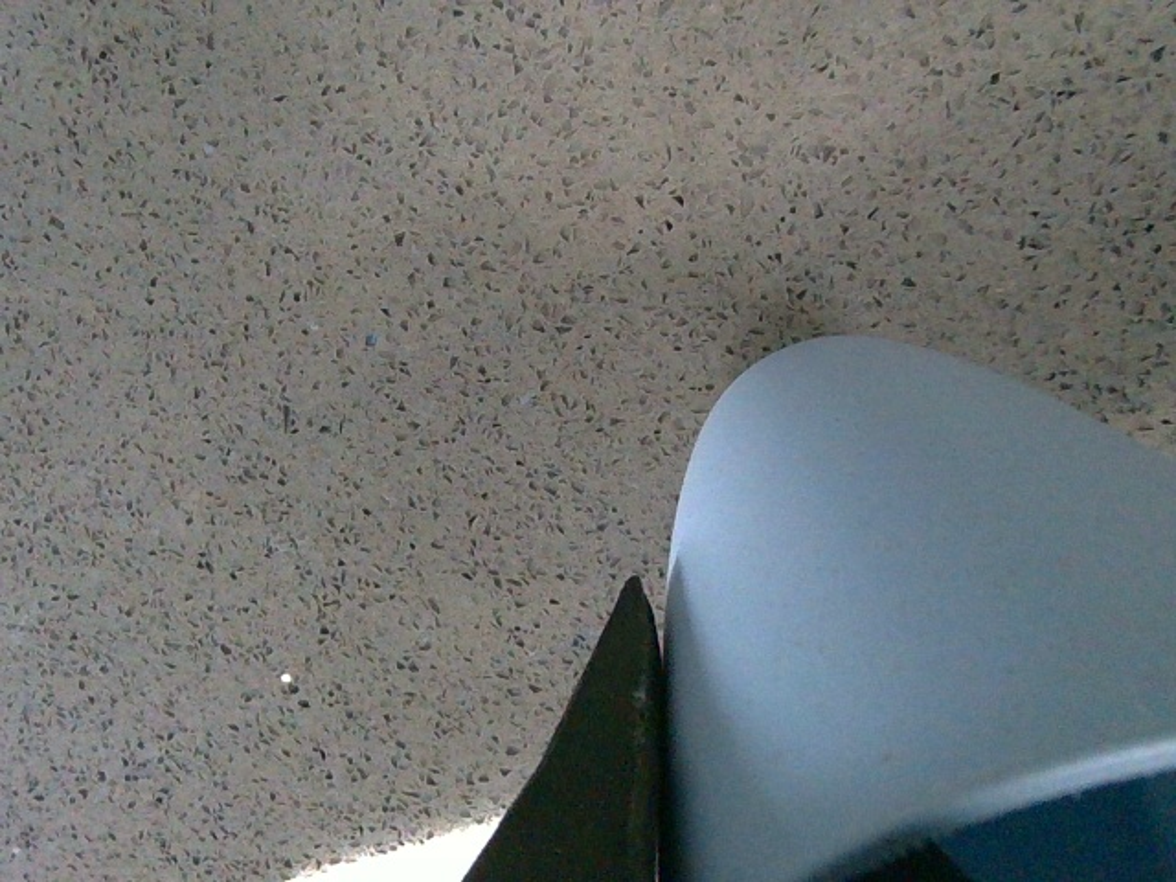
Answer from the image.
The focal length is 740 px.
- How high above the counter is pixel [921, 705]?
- about 10.8 cm
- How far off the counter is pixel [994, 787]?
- about 11.6 cm
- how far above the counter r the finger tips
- about 6.5 cm
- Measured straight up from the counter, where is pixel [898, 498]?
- about 8.6 cm
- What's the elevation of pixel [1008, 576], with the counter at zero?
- about 9.9 cm
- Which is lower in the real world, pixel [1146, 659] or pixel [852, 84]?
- pixel [852, 84]
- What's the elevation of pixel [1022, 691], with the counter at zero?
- about 11.0 cm
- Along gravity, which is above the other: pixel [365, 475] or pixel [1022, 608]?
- pixel [1022, 608]
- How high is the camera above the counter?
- about 16.4 cm
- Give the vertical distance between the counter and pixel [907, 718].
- about 10.9 cm
